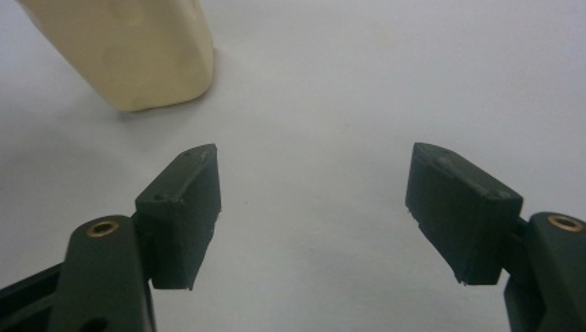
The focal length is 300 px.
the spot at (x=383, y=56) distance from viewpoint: 232 millimetres
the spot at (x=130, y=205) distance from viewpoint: 188 millimetres
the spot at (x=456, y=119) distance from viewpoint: 193 millimetres
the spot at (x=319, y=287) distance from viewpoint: 149 millimetres
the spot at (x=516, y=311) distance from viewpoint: 64 millimetres
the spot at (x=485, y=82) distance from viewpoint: 206 millimetres
